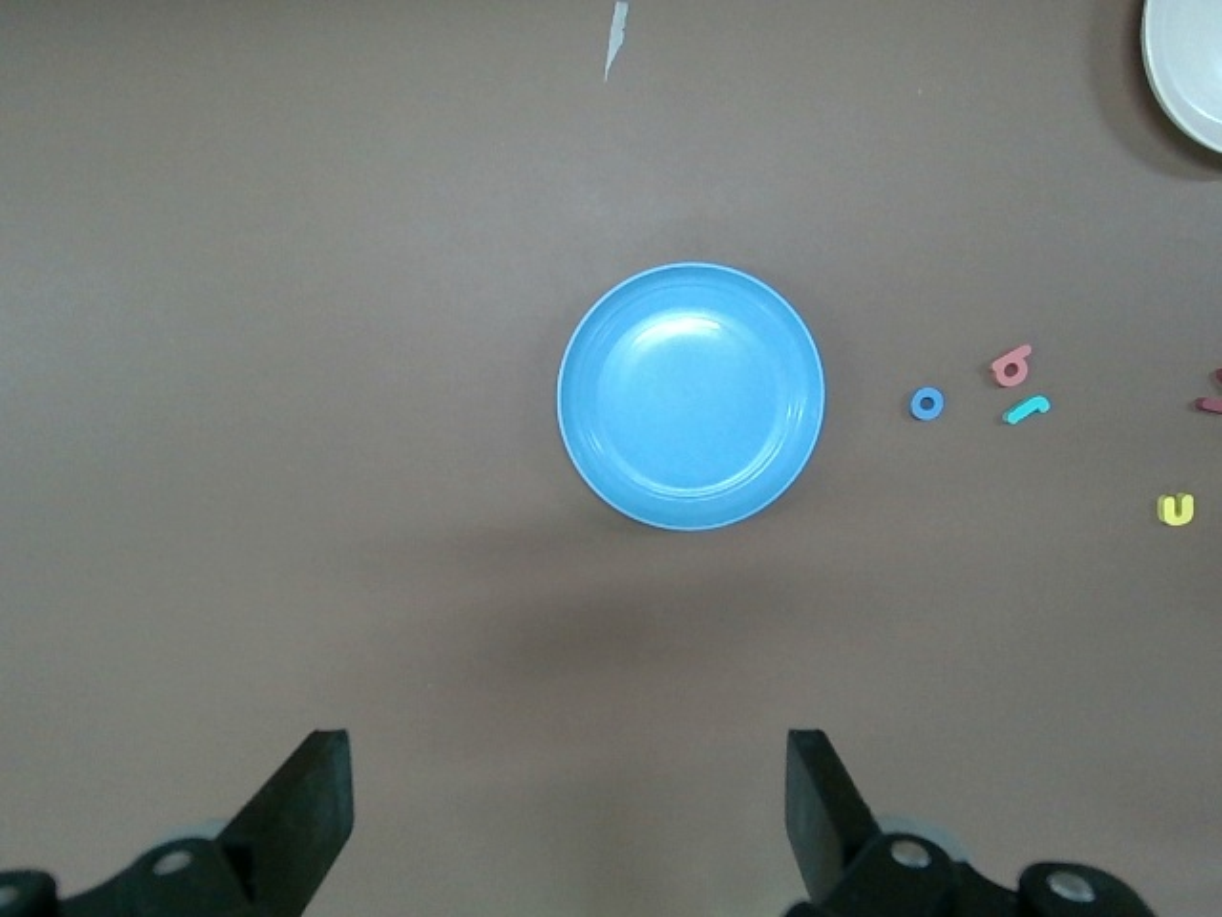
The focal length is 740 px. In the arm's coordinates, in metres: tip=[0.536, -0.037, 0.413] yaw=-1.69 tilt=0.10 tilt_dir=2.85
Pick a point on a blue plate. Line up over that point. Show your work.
Blue plate: at (690, 392)
Spot straight below the gripper: (612, 447)
Gap right in the image: about 0.060 m
Gap up in the image: about 0.040 m
Image right, in the arm's axes = (cos(yaw), sin(yaw)) = (cos(-1.69), sin(-1.69)) = (-0.119, -0.993)
Image up, in the arm's axes = (-sin(yaw), cos(yaw)) = (0.993, -0.119)
Move = gap right * image right + gap up * image up = 0.060 * (-0.119, -0.993) + 0.040 * (0.993, -0.119) = (0.033, -0.064) m
Goal = tip + move = (0.536, -0.037) + (0.033, -0.064) = (0.569, -0.101) m
Length of the move = sqrt(0.033^2 + (-0.064)^2) = 0.072 m
Lined up already (within 0.02 m)? 0.072 >= 0.02, so no
